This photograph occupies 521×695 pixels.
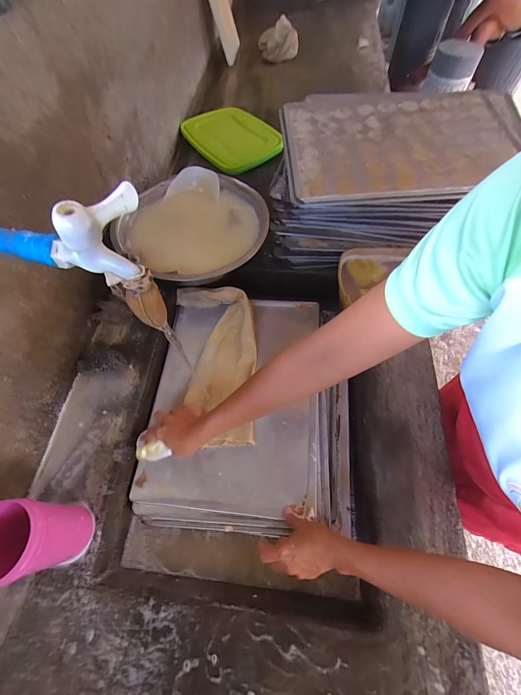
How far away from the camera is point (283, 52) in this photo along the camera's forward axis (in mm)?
1124

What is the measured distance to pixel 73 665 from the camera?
37.6 cm

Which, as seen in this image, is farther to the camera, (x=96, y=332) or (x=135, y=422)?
(x=96, y=332)

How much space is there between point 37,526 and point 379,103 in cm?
98.1

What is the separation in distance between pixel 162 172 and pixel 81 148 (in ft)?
1.063

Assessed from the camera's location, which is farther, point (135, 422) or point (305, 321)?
point (305, 321)

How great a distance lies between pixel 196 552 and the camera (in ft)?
1.684

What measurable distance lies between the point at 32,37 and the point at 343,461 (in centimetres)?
83.4

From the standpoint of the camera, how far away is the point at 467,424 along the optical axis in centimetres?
47.3

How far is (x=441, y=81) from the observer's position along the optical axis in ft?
6.084

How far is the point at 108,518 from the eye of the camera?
47.6 centimetres

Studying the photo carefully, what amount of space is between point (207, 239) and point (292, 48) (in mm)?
948

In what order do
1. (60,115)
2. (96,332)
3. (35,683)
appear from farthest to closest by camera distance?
(96,332) → (60,115) → (35,683)

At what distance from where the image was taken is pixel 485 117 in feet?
2.049

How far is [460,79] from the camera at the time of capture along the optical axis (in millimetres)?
1883

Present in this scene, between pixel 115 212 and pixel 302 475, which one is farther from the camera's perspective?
pixel 302 475

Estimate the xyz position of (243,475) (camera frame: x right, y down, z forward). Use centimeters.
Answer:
(-3.2, 23.5, 52.8)

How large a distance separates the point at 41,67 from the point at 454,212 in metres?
0.606

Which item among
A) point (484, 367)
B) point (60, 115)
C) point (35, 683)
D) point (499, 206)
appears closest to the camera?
point (499, 206)

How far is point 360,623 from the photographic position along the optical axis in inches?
15.72

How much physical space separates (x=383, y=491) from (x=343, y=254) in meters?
0.456

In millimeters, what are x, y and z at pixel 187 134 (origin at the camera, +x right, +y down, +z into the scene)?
(-219, -638, 888)

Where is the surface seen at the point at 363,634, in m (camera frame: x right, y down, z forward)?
(0.138, 0.387, 0.384)
